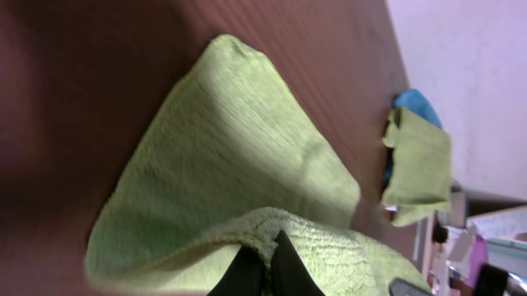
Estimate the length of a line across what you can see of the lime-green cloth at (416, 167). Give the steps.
Physical size: about 22.2 cm
Opposite edges: (415, 221), (418, 116)
Apparent size = sqrt((418 - 415)^2 + (221 - 116)^2) = 105 px
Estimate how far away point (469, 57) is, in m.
0.558
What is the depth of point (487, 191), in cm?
115.4
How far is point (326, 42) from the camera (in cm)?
30.4
